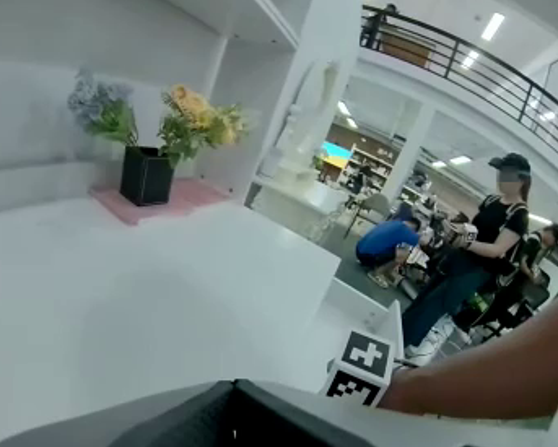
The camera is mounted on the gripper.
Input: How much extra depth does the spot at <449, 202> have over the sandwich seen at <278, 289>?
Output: sandwich not found
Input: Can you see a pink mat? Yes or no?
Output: yes
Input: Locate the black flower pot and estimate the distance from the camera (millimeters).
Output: <145, 173>, 484 millimeters
